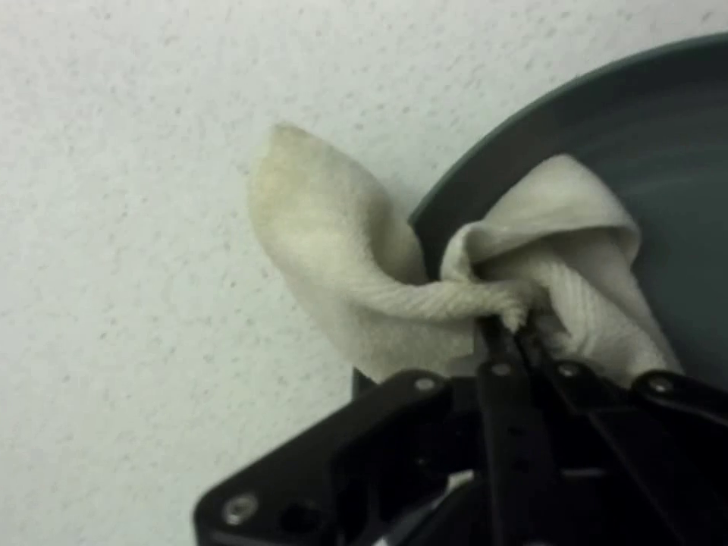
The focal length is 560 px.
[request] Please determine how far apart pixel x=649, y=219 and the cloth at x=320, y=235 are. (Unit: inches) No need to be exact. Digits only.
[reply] 5
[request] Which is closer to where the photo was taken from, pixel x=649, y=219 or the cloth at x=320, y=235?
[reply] cloth at x=320, y=235
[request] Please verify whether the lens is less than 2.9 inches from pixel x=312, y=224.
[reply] No
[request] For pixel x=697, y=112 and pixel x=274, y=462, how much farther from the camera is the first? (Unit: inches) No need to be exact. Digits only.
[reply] 3
